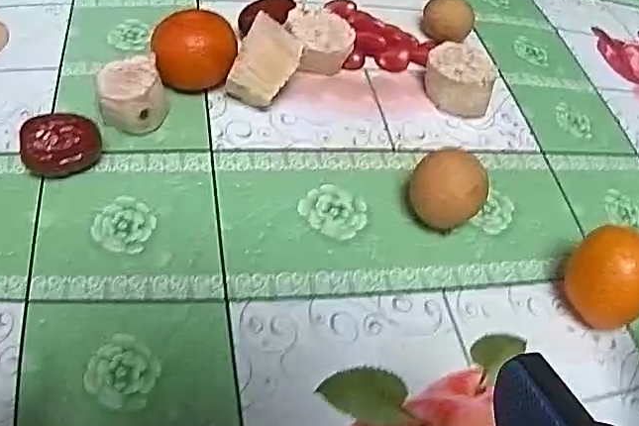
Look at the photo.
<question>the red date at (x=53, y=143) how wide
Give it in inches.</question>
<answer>Somewhere near 1.1 in.</answer>
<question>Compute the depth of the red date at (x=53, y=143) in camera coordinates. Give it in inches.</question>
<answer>Its depth is about 7.6 in.</answer>
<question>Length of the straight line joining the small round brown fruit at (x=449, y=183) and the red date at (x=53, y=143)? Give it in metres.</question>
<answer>Somewhere around 0.129 m.</answer>
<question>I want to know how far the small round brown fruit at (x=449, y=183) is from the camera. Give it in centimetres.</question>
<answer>18.8 cm from the camera.</answer>
